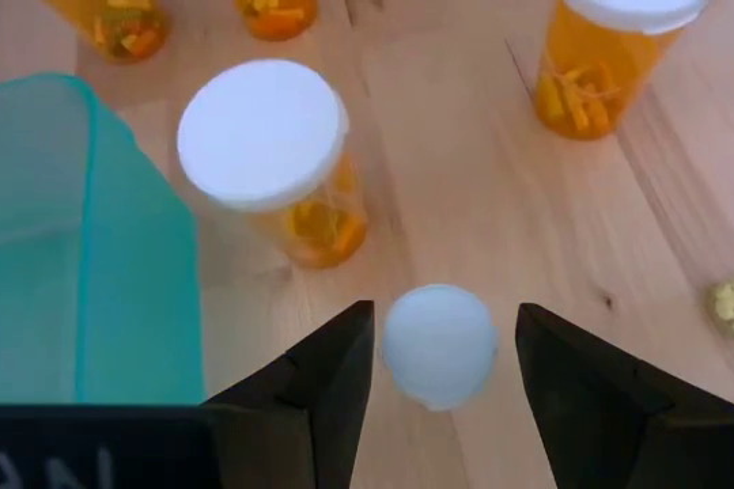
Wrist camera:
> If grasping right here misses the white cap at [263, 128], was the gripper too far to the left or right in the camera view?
right
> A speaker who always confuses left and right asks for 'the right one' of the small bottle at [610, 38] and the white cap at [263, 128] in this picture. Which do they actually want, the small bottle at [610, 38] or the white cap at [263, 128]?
the white cap
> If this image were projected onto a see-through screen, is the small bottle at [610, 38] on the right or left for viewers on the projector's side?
right
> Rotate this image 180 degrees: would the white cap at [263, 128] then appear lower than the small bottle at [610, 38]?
no
